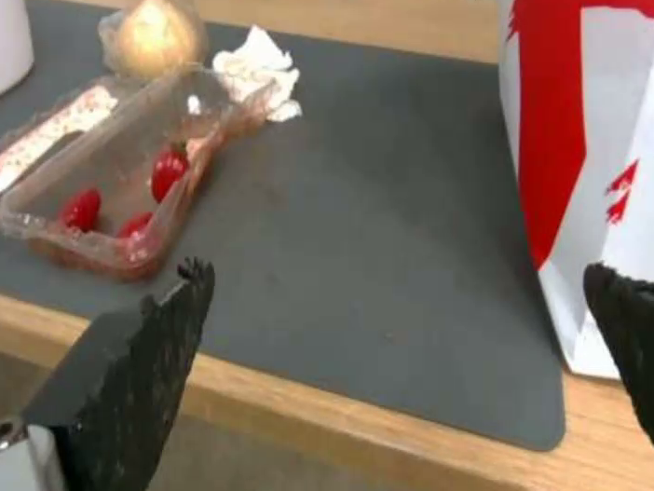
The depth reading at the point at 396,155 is 39.0 centimeters.
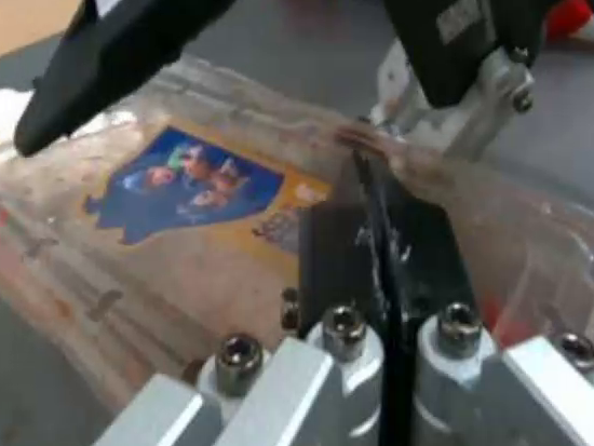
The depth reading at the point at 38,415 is 16.4 centimeters.
